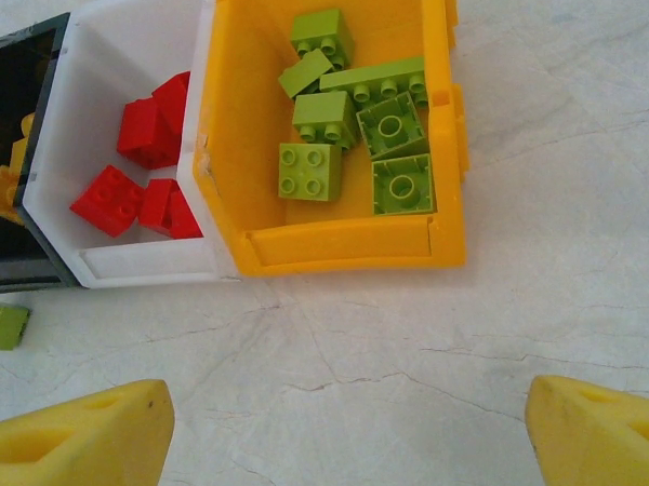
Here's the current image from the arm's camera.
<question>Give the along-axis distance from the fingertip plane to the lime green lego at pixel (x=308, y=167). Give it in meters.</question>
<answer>0.164 m forward.</answer>
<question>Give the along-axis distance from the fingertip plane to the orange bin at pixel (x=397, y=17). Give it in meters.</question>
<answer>0.223 m forward.</answer>
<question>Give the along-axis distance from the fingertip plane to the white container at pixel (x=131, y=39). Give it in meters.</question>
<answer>0.244 m forward.</answer>
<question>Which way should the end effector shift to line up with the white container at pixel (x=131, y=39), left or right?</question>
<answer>Left, no doubt.</answer>
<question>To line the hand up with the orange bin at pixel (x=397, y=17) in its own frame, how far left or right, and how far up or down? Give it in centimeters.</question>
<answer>The in-plane displacement from the gripper axis to the orange bin at pixel (x=397, y=17) amounts to 3.2 cm right and 8.0 cm up.</answer>
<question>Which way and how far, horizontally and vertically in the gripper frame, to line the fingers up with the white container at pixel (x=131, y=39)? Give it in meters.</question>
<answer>To center the white container at pixel (x=131, y=39) on the tool axis, the gripper moves 0.143 m left and 0.069 m up.</answer>
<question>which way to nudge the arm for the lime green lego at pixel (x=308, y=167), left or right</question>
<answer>Left, no doubt.</answer>
